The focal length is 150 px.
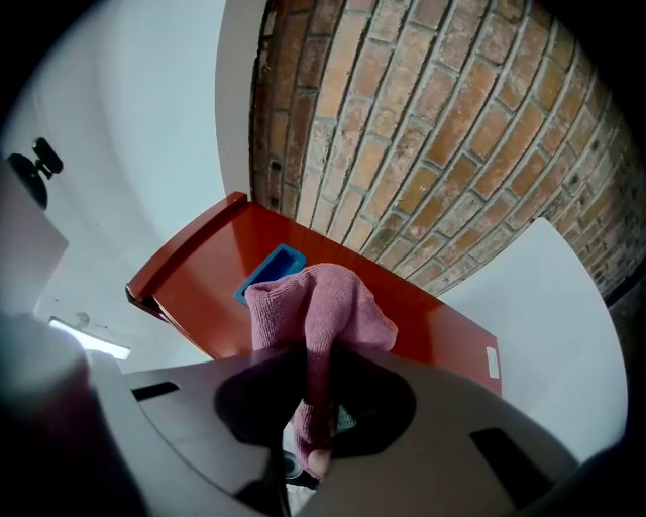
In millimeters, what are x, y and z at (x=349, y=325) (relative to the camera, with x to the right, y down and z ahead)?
(20, 45, 102)

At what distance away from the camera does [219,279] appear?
0.132 meters

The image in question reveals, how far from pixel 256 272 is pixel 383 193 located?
1.033 feet

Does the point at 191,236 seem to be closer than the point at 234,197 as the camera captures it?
Yes

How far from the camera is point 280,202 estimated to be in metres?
0.453

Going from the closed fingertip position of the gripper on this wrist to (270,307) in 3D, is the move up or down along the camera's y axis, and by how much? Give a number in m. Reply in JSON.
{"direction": "up", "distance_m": 0.025}

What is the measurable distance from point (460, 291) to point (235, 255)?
54.6cm

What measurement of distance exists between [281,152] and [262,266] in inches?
13.48

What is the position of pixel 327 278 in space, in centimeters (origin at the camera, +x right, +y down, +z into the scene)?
(0.4, 1.1, 10.4)

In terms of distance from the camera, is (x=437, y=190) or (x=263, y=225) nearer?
(x=263, y=225)

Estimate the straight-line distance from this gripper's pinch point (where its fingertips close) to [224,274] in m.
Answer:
0.103

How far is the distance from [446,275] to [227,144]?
649mm

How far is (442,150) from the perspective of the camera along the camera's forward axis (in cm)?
20.4

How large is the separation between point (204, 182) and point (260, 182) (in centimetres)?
16.6

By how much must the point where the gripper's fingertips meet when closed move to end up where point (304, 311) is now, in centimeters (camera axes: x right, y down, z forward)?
(-0.5, -1.9, -0.5)

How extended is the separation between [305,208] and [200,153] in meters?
0.306

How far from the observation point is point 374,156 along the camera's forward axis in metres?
0.269

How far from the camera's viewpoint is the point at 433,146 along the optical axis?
0.207 meters

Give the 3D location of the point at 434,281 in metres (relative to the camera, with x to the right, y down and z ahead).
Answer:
(0.349, 0.060, 0.409)

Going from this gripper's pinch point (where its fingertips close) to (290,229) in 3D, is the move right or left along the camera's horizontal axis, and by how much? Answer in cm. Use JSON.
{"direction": "left", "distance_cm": 3.4}

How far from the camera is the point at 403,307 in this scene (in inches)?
6.73

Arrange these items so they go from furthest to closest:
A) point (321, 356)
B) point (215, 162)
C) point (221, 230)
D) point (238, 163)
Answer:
point (238, 163) → point (215, 162) → point (221, 230) → point (321, 356)

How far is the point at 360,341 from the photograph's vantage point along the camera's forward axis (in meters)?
0.101

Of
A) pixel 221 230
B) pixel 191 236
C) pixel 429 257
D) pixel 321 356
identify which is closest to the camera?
pixel 321 356

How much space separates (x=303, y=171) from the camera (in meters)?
0.353

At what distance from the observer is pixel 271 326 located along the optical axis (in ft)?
0.293
